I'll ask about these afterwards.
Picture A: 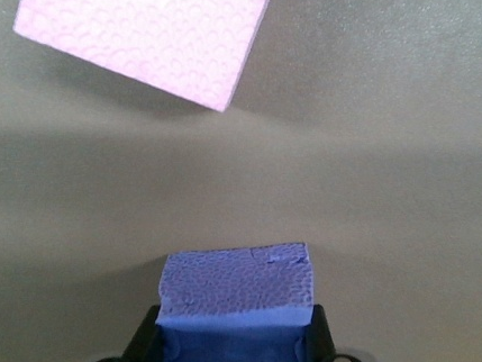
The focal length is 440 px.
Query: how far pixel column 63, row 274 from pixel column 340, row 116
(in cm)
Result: 13.9
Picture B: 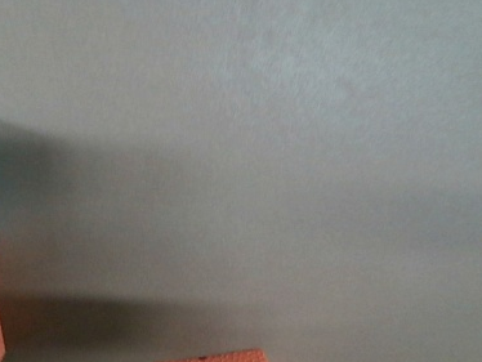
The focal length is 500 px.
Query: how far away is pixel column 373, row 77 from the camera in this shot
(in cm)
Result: 24.8
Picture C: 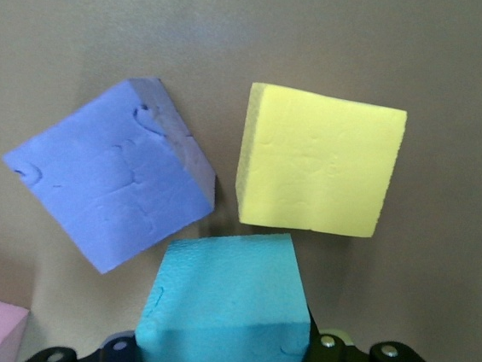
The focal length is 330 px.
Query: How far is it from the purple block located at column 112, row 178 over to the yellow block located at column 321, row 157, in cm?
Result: 8.5
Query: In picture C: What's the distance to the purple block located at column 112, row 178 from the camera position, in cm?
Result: 13.3
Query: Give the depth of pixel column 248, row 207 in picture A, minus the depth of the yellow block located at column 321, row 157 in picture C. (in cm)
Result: 5.3
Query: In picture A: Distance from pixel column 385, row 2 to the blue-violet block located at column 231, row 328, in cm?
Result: 13.7
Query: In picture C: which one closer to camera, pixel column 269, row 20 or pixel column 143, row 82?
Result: pixel column 143, row 82
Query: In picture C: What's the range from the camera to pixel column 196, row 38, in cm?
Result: 17.4
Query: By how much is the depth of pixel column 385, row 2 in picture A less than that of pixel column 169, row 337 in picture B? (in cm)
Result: 7.9
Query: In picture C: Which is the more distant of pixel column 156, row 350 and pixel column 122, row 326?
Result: pixel column 122, row 326
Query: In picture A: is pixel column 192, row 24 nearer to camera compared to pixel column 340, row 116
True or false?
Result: True.
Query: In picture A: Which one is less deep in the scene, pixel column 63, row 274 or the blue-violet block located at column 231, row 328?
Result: blue-violet block located at column 231, row 328
